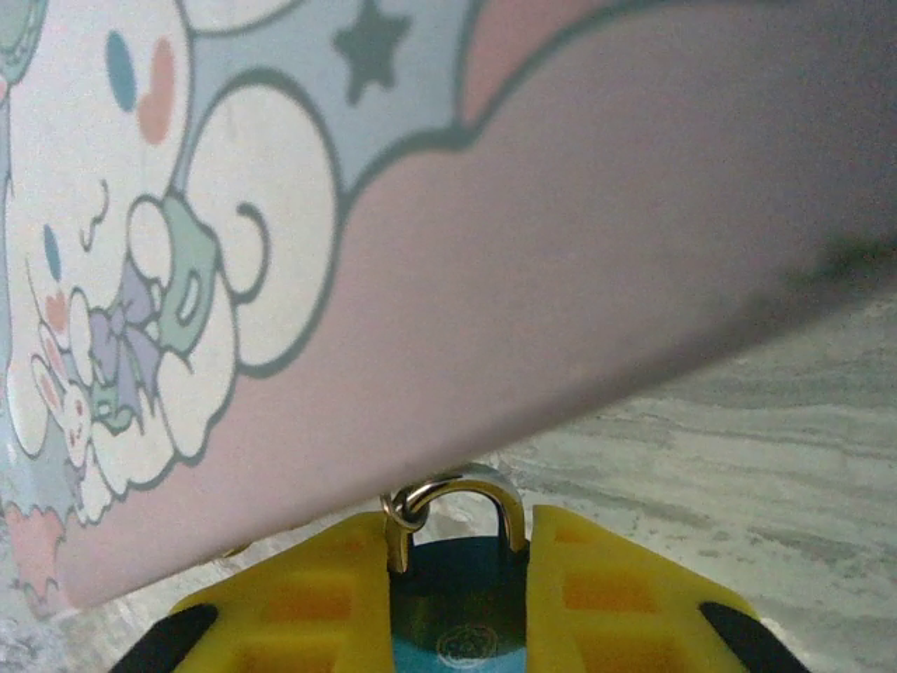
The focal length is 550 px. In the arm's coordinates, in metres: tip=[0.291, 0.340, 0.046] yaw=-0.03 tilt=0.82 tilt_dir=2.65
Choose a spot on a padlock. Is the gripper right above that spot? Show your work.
Padlock: at (456, 595)
Spot straight below the gripper: (456, 544)
Gap right in the picture ≈ 0.010 m
Gap up in the picture ≈ -0.001 m
Picture right, in the arm's axes = (cos(yaw), sin(yaw)) = (cos(-0.03), sin(-0.03)) = (1.000, -0.030)
Picture up, in the arm's axes = (-sin(yaw), cos(yaw)) = (0.030, 1.000)
Move = gap right · picture right + gap up · picture up = 0.010 · (1.000, -0.030) + (-0.001) · (0.030, 1.000) = (0.010, -0.001) m
New position = tip + move = (0.291, 0.340) + (0.010, -0.001) = (0.301, 0.339) m
Distance to move = √(0.010² + (-0.001)²) = 0.010 m
Lined up (within 0.02 m)? 0.010 < 0.02, so yes
